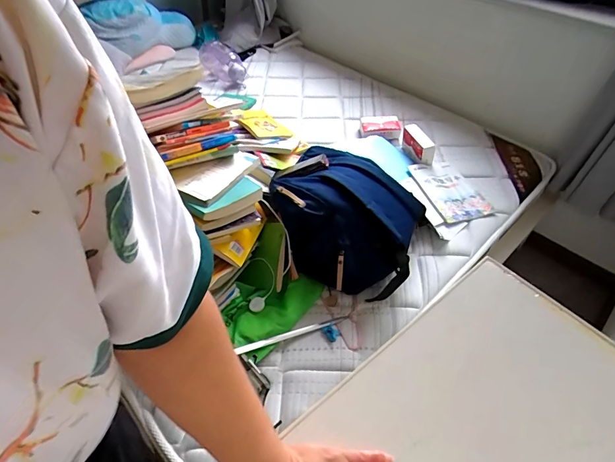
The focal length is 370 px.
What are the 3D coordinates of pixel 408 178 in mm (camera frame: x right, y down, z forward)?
(338, -176, 1245)

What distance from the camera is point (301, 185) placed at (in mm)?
913

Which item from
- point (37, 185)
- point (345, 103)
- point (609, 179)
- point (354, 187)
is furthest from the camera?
point (345, 103)

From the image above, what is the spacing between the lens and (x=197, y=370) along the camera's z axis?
307 mm

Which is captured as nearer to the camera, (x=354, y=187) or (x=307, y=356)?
(x=307, y=356)

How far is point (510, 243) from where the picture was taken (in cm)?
149.0

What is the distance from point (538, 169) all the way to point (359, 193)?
2.626ft

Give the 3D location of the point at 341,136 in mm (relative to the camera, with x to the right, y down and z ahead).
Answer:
(131, -365, 1428)

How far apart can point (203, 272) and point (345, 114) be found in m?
1.405

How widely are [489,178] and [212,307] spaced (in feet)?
4.002

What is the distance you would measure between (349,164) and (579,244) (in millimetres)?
1076

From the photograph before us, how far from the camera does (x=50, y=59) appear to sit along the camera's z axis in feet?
0.460

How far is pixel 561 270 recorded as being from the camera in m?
1.607

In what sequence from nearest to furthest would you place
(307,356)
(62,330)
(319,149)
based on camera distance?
(62,330) → (307,356) → (319,149)

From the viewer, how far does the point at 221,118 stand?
93.8cm

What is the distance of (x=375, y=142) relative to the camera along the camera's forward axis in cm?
138.5

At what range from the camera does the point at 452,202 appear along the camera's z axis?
1173mm

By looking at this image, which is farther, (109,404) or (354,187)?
(354,187)

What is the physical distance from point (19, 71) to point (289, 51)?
6.603ft

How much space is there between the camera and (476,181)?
1272 mm

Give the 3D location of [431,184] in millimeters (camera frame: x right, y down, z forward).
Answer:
(406, -153, 1215)

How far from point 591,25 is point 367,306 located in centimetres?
103.2

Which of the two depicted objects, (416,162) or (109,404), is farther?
(416,162)
